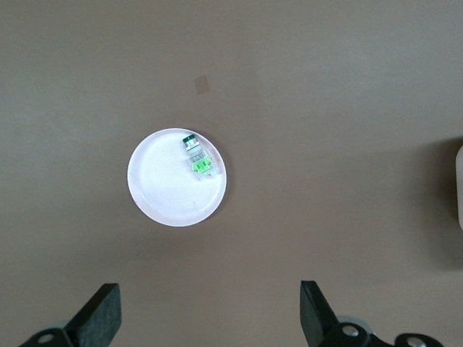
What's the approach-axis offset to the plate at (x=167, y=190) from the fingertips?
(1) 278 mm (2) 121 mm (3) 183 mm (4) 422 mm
(4) 422 mm
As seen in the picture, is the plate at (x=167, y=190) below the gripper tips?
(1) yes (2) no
(2) no
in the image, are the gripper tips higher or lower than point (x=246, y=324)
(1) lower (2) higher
(2) higher
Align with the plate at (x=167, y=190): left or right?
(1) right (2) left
(2) left
